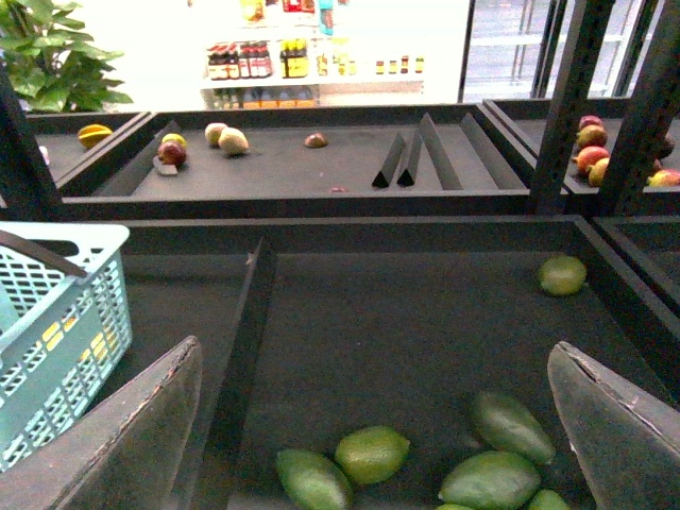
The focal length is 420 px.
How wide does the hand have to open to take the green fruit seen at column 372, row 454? 0.072 m
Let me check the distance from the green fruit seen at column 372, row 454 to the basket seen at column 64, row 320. 0.367 m
